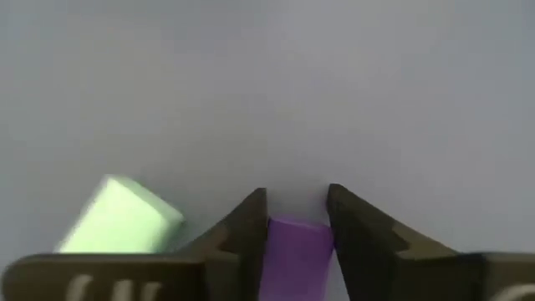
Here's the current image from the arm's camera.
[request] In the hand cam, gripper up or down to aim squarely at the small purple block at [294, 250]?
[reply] down
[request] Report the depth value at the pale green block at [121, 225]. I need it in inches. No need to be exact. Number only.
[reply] 4
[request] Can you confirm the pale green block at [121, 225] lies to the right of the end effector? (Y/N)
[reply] N
